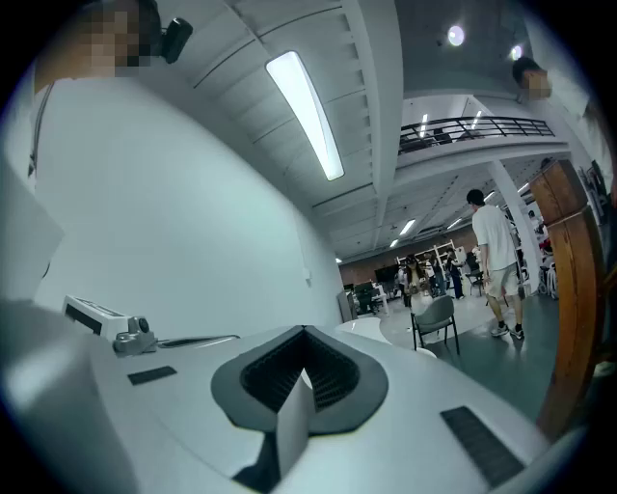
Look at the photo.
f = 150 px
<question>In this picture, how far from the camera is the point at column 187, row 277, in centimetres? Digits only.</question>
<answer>42.1</answer>
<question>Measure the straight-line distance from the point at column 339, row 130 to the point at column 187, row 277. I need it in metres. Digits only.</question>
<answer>1.712</answer>
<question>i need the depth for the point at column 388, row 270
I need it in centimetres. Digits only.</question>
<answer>474.2</answer>
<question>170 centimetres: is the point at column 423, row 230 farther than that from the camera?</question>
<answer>yes</answer>
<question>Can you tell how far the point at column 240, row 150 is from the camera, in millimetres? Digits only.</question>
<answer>925</answer>
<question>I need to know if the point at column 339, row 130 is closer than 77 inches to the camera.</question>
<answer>yes</answer>
